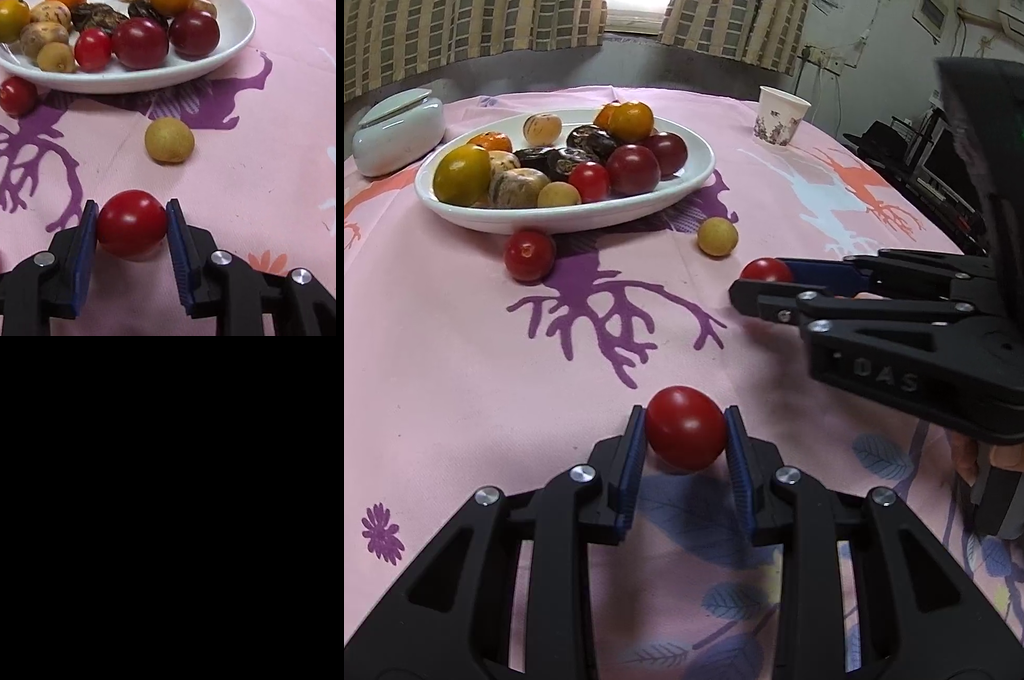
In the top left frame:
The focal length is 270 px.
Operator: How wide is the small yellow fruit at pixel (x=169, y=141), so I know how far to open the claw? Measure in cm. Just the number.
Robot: 2.8
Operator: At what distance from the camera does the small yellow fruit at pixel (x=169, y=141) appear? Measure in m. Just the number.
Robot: 0.143
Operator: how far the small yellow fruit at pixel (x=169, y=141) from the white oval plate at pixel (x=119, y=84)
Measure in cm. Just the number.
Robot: 4.6
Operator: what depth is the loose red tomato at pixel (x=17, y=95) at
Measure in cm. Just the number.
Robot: 17.7
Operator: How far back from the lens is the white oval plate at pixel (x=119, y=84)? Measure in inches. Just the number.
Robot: 6.2
